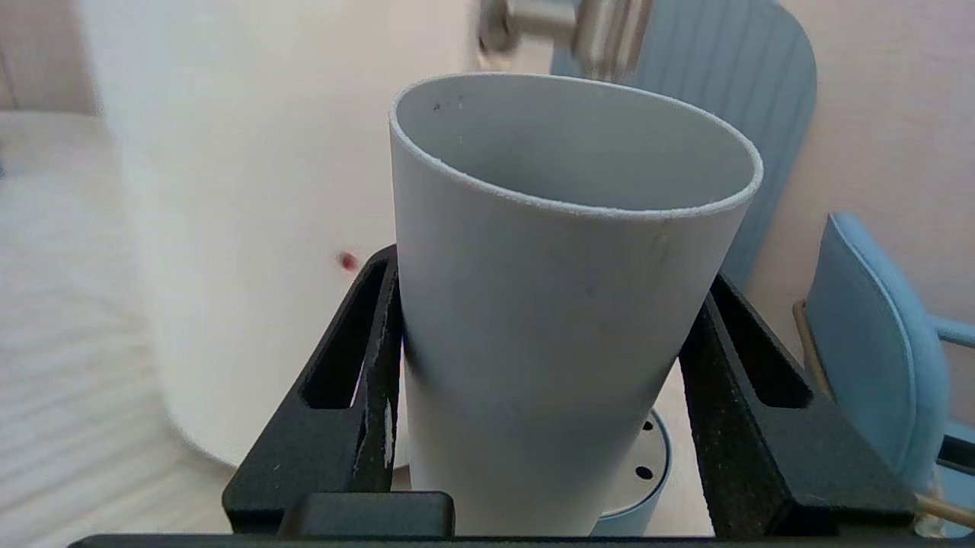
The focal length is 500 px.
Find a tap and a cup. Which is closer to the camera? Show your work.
Tap: pixel (602, 30), depth ≈ 18.6 cm
Cup: pixel (556, 304), depth ≈ 7.7 cm
Comparison: 7.7 < 18.6
Closer to the camera: cup
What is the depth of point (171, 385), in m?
0.257
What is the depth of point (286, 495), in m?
0.066
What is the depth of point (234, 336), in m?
0.219
